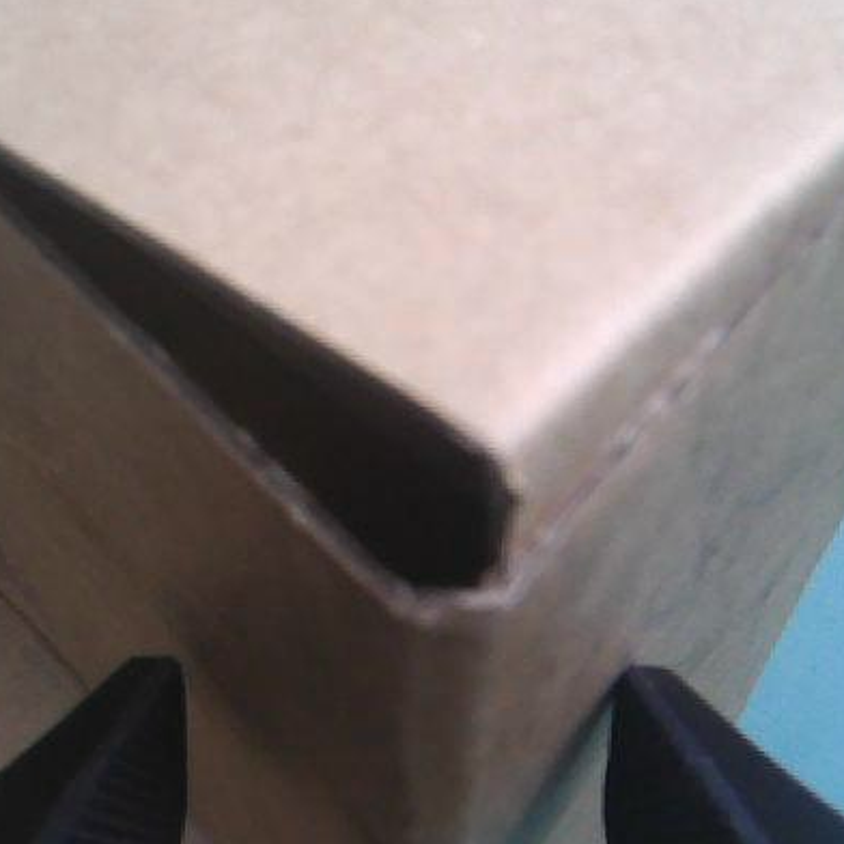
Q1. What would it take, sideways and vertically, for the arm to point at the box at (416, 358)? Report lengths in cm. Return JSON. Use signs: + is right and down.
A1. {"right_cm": 0.1, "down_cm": -5.6}

